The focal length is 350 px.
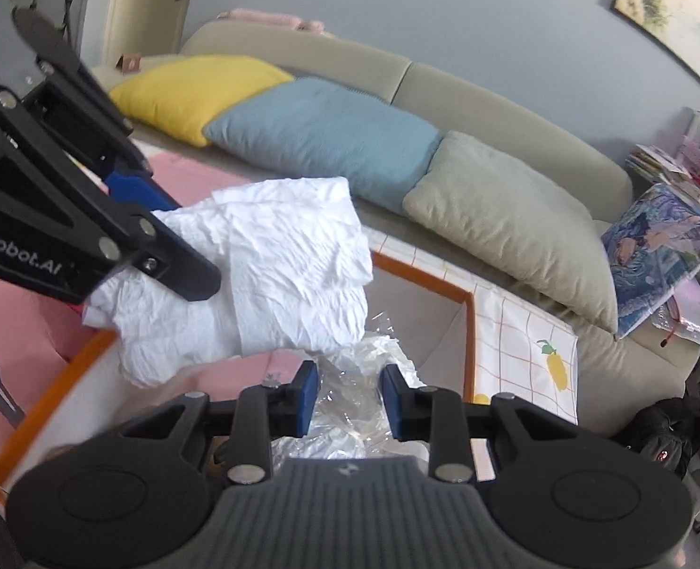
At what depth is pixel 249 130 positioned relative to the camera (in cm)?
58.3

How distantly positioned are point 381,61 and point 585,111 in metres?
0.816

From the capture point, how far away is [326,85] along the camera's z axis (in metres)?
0.756

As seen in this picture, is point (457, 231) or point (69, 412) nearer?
point (69, 412)

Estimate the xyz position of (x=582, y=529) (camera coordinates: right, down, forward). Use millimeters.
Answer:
(35, 37, 35)

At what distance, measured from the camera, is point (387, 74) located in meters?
1.071

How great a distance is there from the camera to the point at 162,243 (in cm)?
10.2

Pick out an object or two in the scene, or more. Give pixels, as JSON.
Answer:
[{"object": "clear plastic bag", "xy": [357, 395]}]

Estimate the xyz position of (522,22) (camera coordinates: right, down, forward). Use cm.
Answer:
(64.4, -98.6, 93.3)

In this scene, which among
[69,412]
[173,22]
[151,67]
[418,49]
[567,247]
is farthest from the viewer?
[173,22]

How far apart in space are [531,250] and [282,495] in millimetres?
557

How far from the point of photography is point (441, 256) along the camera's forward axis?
595mm

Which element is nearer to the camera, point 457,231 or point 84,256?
point 84,256

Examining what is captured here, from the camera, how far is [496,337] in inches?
17.08

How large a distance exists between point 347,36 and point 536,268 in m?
1.222

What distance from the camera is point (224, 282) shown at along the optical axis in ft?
0.427

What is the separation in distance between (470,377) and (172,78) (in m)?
0.853

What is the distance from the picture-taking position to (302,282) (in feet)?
0.461
